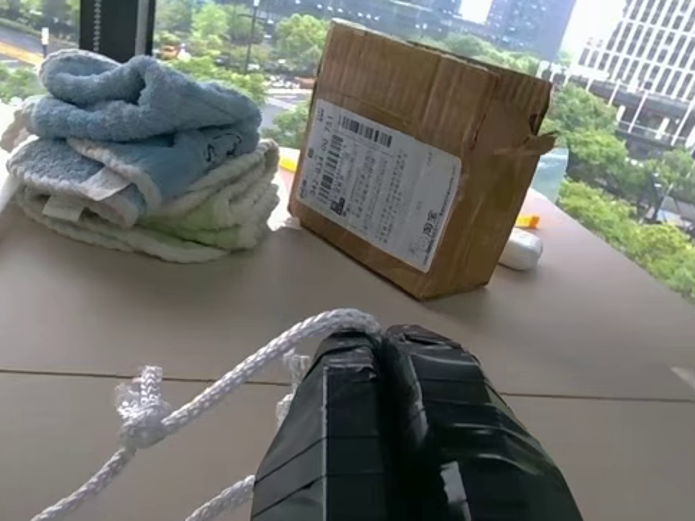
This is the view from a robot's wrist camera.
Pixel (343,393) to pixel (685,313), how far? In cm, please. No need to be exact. 50 cm or so.
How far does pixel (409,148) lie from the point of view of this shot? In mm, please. I'd estimate 364 mm.
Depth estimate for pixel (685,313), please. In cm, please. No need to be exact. Its depth is about 48 cm.
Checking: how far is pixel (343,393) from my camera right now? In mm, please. It's 72 mm away.
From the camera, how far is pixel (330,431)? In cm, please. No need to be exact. Close to 6 cm.
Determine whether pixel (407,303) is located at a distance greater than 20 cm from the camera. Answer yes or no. yes
